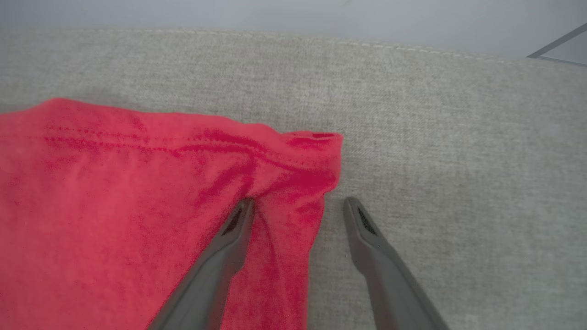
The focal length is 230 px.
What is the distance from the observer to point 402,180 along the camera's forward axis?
0.124 m

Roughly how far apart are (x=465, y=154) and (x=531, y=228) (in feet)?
0.169

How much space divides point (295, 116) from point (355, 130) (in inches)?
1.42

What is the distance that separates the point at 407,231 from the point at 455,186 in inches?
1.50

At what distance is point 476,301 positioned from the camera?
0.108m

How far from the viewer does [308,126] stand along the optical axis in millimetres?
131

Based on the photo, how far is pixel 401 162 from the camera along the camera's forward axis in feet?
0.416

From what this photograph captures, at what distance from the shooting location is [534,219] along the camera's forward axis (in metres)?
0.117

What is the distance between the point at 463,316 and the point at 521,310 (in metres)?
0.032

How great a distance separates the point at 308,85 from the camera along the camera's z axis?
13.5 cm

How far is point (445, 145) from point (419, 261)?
0.065 meters

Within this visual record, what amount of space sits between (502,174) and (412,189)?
5.0cm

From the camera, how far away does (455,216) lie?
0.390 ft

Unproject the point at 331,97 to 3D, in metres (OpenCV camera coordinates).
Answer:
(0.024, -0.040, 0.135)

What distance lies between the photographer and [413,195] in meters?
0.122

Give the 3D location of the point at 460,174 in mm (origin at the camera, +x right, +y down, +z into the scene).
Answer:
(94, 6, 124)

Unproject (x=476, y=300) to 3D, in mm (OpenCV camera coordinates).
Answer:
(92, 68, 109)

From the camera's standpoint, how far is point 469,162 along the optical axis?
12.4 cm
